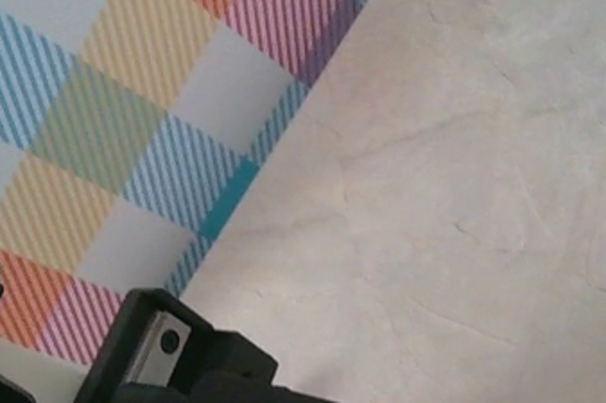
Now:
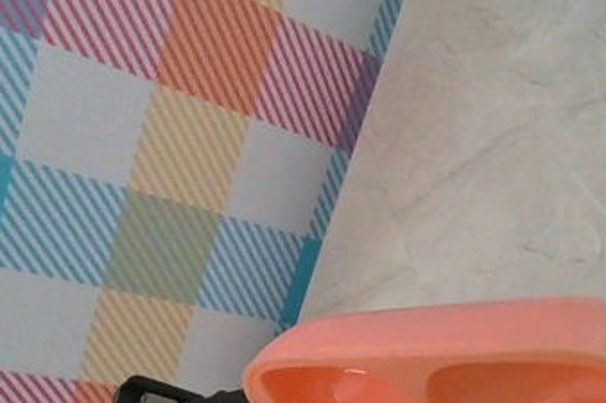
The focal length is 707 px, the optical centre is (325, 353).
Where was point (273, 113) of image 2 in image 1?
[243, 24]
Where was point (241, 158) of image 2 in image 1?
[200, 60]
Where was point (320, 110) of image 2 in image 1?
[289, 34]
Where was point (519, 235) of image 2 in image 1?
[453, 213]
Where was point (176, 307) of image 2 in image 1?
[98, 192]
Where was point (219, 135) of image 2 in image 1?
[184, 29]
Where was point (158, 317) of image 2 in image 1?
[78, 198]
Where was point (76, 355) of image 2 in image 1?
out of view
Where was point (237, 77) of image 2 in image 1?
out of view
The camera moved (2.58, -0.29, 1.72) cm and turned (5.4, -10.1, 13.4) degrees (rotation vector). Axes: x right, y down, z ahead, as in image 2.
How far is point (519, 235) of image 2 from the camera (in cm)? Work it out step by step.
Same point in image 1: (453, 213)
Lens distortion: small
With the camera's turn undone = (453, 213) rotated by (-5.4, 10.1, -13.4) degrees = (553, 235)
Shift in x = 553 − 519 = 34 px
Pixels from centre = 553 − 325 = 228 px
Depth = (focal length × move right − pixels from centre × move ahead) / shift = (707 × 2.58 − 228 × 1.72) / 34 = (1824.06 − 392.16) / 34 = 1431.9 / 34 = 42.1 cm
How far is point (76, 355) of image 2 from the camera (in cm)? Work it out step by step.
Same point in image 1: out of view, so can't triangulate
Depth ≈ 60.7 cm
